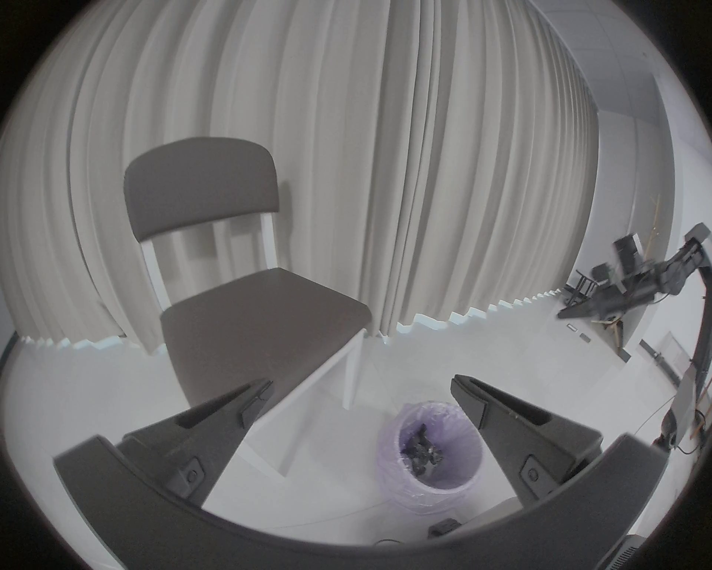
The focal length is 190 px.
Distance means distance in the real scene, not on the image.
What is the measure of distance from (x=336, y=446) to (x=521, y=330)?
1406 millimetres

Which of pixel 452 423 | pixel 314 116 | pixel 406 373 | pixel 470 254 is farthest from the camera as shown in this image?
pixel 470 254

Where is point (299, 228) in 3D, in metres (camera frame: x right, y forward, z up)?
(-0.195, 0.633, 0.199)

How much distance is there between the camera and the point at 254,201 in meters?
0.458

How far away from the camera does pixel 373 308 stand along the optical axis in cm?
89.0

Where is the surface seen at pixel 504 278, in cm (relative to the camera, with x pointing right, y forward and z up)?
(111.0, 120.8, 5.7)

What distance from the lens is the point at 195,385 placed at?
20.1cm

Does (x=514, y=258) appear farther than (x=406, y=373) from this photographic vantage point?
Yes

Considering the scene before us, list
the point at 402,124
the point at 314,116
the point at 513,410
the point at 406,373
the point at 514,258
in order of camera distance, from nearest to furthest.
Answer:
1. the point at 513,410
2. the point at 314,116
3. the point at 402,124
4. the point at 406,373
5. the point at 514,258

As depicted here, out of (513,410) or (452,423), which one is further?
(452,423)

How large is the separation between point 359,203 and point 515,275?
1.432 m

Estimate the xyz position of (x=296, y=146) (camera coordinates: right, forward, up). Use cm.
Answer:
(-18.7, 51.1, 44.2)

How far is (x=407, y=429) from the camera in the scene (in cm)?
37.6

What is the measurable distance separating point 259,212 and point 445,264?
903mm

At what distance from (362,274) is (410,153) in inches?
20.75

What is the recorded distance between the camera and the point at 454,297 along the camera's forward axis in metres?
1.023

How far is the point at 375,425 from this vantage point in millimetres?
572

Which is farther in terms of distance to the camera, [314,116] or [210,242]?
[210,242]

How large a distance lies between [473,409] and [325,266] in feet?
2.419

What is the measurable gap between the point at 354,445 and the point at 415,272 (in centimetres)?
75.7

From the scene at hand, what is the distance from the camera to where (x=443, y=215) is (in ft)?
2.608

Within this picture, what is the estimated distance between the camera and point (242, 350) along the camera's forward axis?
0.901 feet

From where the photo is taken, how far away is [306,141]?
0.492 m
